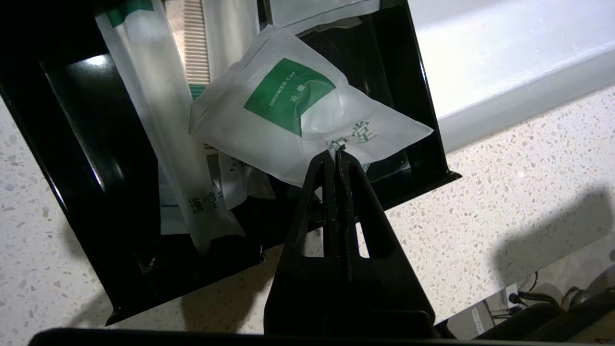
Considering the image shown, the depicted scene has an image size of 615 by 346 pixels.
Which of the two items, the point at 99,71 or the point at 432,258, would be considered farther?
the point at 432,258

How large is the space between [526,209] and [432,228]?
0.094 metres

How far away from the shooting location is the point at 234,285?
0.218 meters

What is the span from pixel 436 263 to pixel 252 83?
198mm

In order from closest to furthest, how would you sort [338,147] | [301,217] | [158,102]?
[301,217] < [338,147] < [158,102]

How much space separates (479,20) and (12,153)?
0.355 m

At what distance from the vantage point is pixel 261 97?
0.159 m

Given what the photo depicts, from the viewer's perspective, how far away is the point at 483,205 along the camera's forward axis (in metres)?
0.258

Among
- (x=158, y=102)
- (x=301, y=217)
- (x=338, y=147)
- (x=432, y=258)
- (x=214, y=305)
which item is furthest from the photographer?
(x=432, y=258)

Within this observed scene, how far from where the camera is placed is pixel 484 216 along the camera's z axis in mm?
257

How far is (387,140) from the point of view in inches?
6.05

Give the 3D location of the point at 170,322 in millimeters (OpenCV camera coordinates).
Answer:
(-93, 98, 209)

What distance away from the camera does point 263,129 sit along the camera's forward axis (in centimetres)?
15.7

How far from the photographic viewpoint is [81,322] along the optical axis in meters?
0.196

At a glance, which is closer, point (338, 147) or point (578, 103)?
point (338, 147)

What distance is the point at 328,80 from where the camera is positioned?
0.155 m

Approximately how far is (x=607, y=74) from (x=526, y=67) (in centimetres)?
8.3

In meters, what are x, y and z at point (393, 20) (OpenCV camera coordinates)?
(0.058, -0.106, 0.210)

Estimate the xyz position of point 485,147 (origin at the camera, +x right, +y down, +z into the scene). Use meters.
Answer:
(0.151, -0.025, 0.263)

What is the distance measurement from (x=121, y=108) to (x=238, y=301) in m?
0.149

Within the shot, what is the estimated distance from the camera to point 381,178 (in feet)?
0.753

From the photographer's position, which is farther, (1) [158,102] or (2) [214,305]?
(2) [214,305]

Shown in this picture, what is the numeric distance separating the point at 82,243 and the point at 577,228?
375mm
